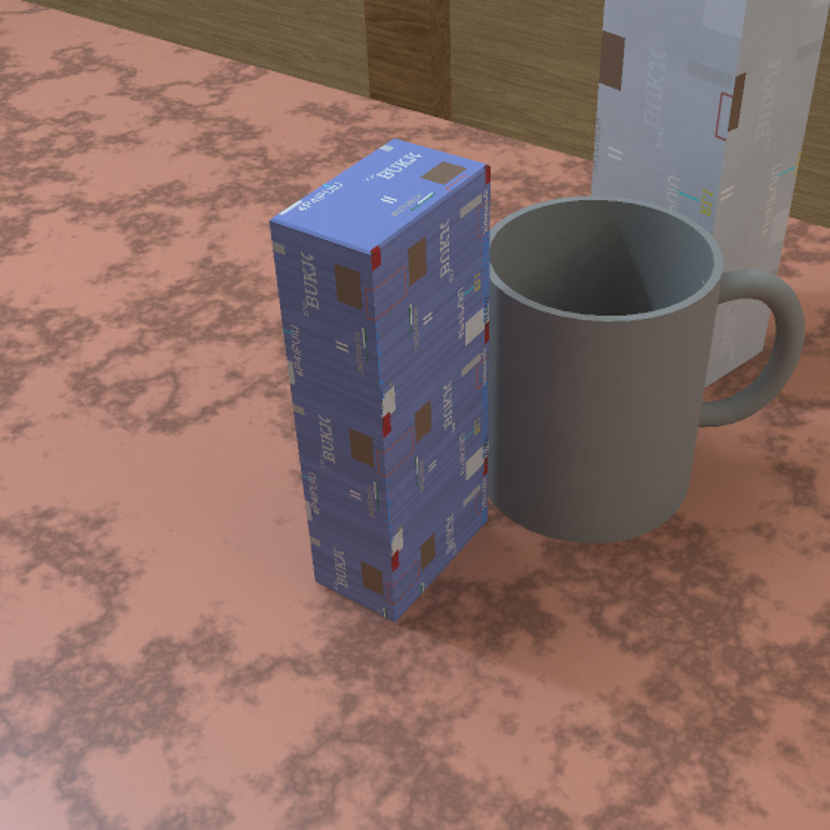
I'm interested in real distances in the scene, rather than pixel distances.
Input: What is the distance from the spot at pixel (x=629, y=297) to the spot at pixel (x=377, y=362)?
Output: 5.9 inches
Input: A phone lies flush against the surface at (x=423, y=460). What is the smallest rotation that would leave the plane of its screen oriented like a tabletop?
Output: 90 deg
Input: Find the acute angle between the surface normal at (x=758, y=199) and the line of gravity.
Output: 90 deg
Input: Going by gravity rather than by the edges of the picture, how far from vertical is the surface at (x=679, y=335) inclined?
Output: 0 deg
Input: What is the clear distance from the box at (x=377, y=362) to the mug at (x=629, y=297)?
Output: 0.3 inches
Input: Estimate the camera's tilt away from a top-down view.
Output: 51 deg
